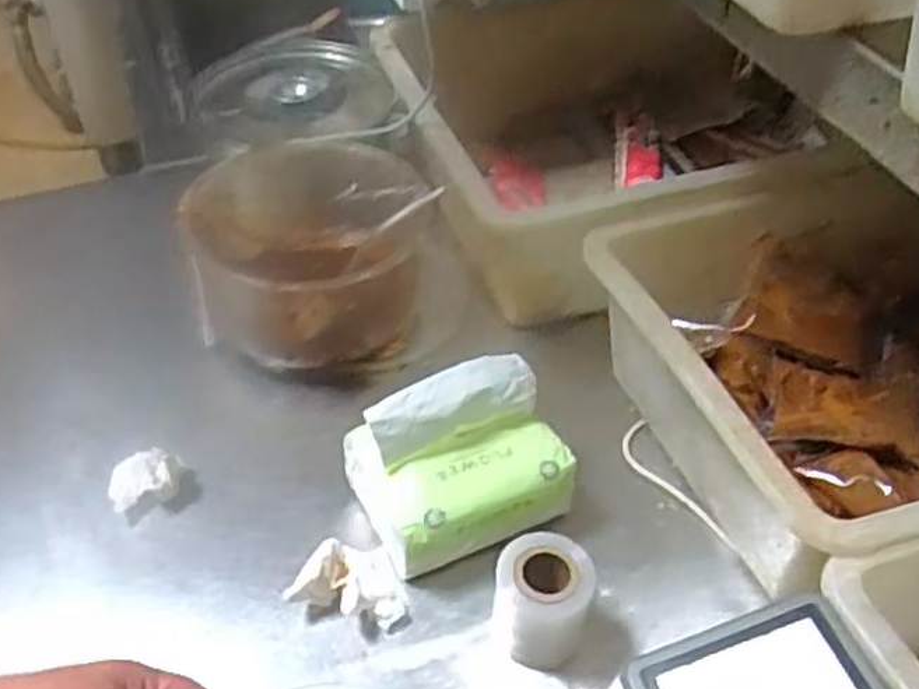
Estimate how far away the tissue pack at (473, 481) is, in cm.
56.1
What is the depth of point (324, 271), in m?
0.646
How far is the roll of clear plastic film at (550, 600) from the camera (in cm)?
51.5
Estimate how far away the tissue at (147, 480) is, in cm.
60.3
